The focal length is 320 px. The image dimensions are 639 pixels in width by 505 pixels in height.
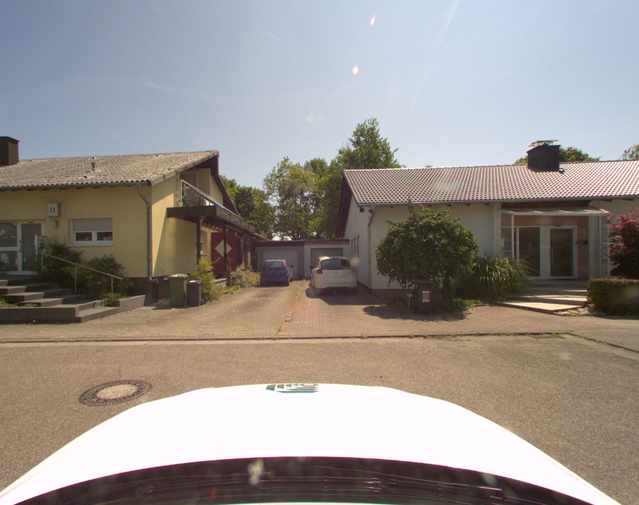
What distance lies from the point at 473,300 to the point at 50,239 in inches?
574

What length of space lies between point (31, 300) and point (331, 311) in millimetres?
8251

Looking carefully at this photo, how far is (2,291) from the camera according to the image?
7.79m

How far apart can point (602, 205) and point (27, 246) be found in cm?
2172

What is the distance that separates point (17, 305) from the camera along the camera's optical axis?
24.8 ft

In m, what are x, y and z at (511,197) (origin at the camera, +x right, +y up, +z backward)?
(6.93, 1.97, -12.62)

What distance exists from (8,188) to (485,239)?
17.4 meters

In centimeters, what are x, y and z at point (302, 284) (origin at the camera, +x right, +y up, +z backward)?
(-104, -179, -1808)

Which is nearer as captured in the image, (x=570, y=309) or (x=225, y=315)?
(x=225, y=315)

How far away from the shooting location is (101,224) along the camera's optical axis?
10793 mm

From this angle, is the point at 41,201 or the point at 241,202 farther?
the point at 241,202

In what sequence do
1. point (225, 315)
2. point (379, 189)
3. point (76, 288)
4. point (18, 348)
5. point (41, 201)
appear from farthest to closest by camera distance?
1. point (379, 189)
2. point (41, 201)
3. point (76, 288)
4. point (225, 315)
5. point (18, 348)

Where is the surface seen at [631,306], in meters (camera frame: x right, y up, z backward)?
(8.18, -1.44, -9.34)

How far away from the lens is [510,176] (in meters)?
15.9

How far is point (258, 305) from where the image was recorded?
10.5m

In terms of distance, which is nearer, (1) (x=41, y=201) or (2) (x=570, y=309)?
(2) (x=570, y=309)

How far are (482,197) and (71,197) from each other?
590 inches

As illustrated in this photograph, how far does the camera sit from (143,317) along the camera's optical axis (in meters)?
8.14

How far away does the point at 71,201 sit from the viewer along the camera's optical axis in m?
10.6

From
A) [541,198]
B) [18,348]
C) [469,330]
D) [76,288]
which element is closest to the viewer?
[18,348]

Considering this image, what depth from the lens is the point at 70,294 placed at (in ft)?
30.2

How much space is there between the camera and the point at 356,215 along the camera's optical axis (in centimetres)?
1824

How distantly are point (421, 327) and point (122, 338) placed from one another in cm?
630
